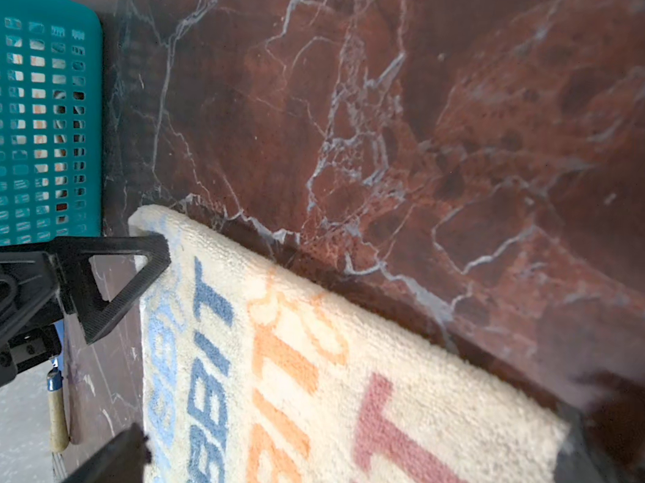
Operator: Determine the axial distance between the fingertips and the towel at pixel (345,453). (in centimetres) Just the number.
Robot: 3.4
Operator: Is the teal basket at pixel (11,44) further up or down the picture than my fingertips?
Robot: Up.
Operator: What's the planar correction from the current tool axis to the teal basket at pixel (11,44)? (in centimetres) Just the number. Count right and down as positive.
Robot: -22.5, -5.7
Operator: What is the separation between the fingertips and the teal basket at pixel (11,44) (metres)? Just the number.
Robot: 0.337
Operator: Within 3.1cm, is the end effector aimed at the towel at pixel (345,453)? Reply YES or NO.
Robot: NO.
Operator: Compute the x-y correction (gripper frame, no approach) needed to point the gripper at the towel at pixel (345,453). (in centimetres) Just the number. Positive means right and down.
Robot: 0.2, 5.1
